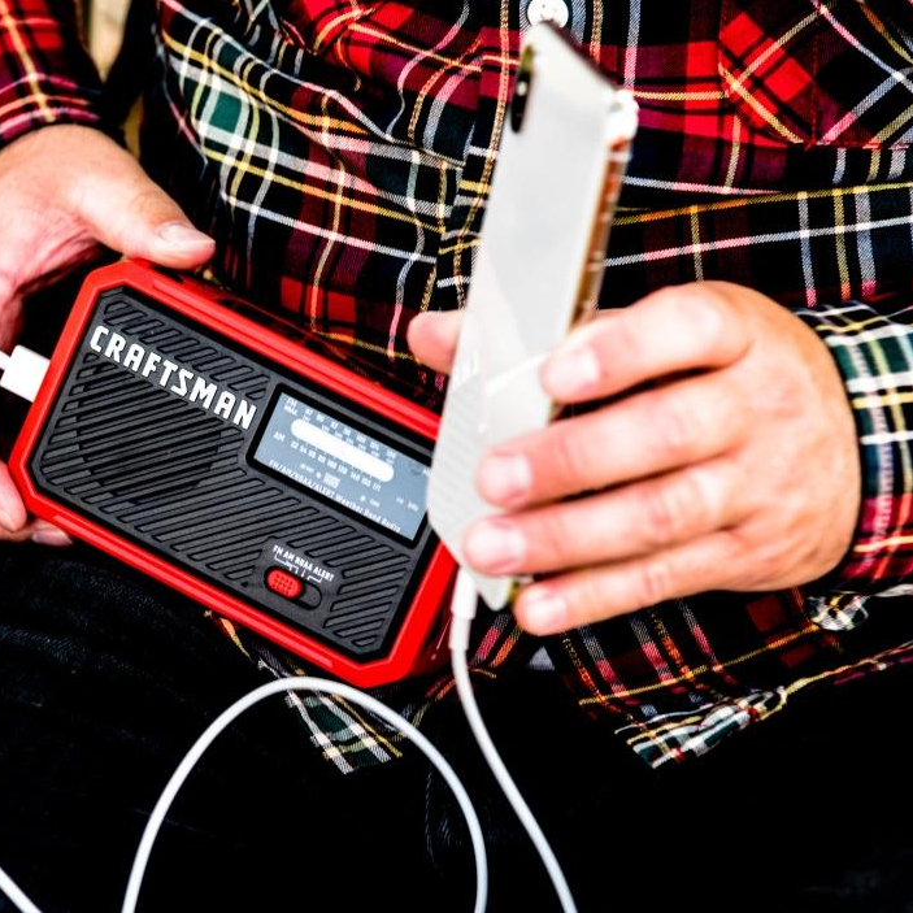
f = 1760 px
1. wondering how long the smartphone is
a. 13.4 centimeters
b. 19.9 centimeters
a.
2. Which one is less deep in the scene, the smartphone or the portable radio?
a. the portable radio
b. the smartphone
b.
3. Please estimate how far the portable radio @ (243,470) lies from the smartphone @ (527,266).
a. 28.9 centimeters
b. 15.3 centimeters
b.
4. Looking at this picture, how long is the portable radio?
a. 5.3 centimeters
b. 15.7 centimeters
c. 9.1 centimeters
b.
